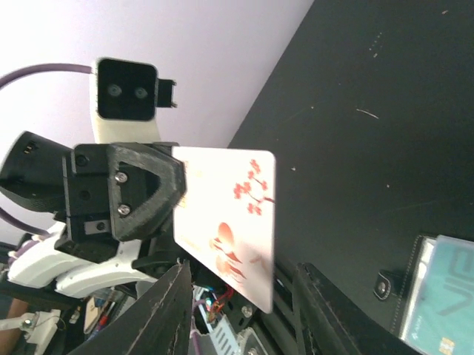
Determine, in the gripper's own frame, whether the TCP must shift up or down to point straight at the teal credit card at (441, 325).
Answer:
down
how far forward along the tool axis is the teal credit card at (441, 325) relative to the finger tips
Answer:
approximately 7.9 cm
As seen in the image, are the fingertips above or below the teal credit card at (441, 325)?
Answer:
above
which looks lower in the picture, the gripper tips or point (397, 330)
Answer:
point (397, 330)
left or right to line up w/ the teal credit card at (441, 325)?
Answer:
right
